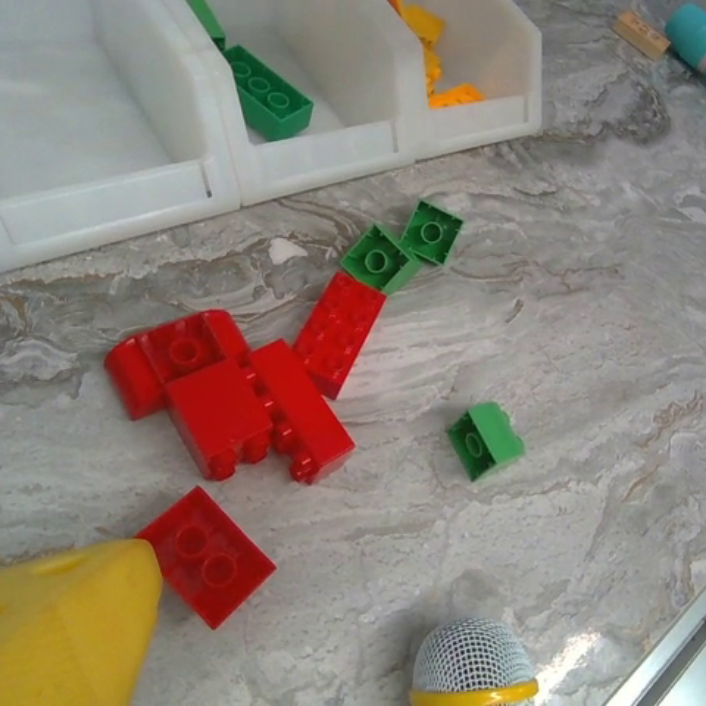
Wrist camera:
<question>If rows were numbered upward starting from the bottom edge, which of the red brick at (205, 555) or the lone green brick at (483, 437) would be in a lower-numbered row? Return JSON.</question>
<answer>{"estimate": "the red brick"}</answer>
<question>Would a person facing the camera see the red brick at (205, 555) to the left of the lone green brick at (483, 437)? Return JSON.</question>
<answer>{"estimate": "no"}</answer>
